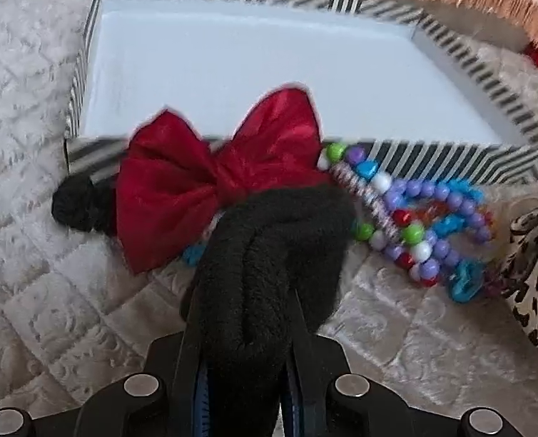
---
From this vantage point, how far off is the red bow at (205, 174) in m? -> 0.173 meters.
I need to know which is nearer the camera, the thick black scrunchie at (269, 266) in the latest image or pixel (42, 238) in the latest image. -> The thick black scrunchie at (269, 266) in the latest image.
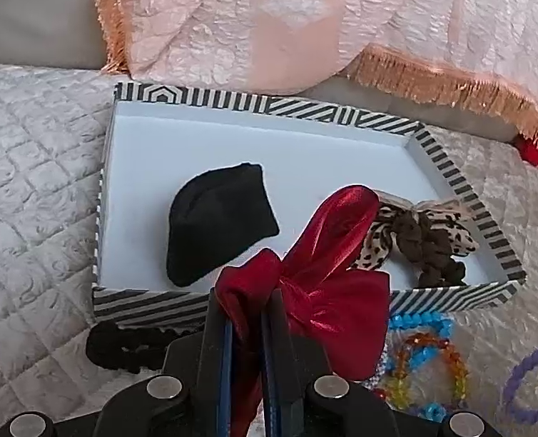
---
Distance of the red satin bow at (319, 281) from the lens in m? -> 0.132 meters.
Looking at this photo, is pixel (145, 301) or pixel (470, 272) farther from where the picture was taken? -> Pixel (470, 272).
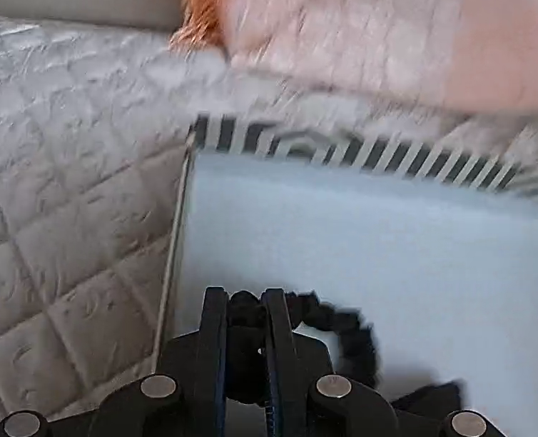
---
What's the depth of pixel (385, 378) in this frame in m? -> 0.150 meters.
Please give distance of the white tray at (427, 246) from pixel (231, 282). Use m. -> 0.088 meters.
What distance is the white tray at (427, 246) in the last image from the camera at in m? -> 0.186 meters.
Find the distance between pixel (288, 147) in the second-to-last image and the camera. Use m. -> 0.415 meters.
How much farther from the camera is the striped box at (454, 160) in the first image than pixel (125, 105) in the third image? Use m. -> 0.037 meters.
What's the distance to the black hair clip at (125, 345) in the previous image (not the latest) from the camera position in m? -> 0.217 meters.
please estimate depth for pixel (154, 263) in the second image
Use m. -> 0.278 meters.
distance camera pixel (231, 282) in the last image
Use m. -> 0.160 meters.
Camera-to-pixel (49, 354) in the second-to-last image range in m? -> 0.213 meters.
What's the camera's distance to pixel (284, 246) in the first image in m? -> 0.111 meters.
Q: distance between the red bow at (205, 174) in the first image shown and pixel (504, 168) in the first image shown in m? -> 0.211 meters.
